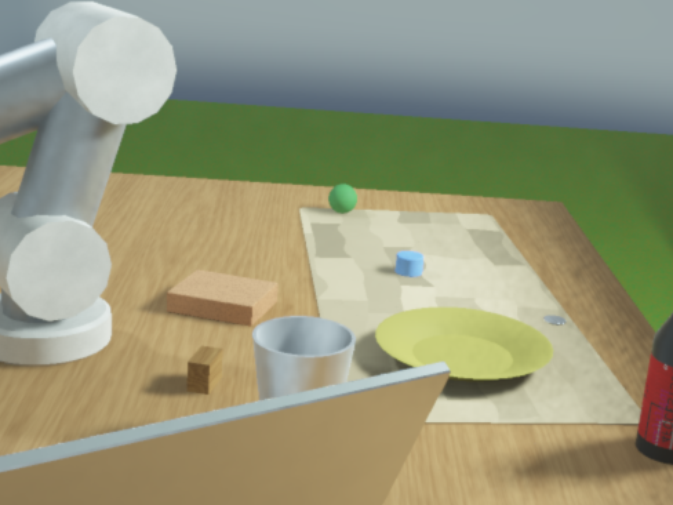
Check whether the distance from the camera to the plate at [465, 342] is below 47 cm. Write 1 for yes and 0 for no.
0
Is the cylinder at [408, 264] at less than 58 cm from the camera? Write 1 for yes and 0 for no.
0
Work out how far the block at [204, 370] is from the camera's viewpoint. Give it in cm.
97.5 cm.
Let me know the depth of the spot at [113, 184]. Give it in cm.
163.3 cm.
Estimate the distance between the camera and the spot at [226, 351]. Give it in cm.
107.7 cm.
